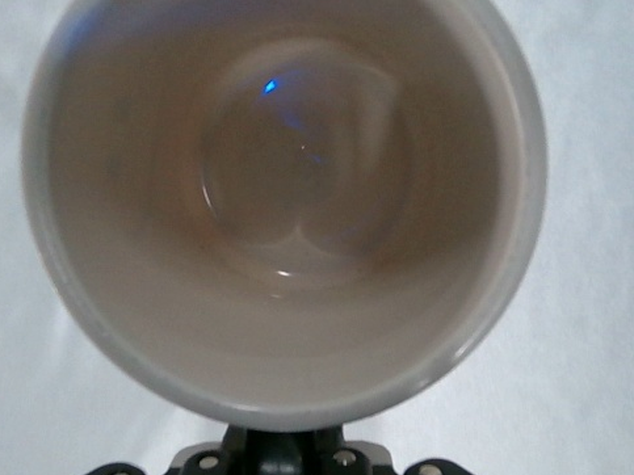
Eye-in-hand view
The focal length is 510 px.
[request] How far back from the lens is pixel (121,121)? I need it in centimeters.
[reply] 13.1 cm
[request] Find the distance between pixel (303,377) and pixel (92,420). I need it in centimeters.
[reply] 21.4 cm
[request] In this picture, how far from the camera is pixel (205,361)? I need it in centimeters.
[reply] 10.9 cm
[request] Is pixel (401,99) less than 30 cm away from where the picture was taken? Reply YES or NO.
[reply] YES
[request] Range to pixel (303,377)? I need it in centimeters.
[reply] 11.0 cm
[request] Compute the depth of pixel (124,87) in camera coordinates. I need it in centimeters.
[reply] 12.6 cm
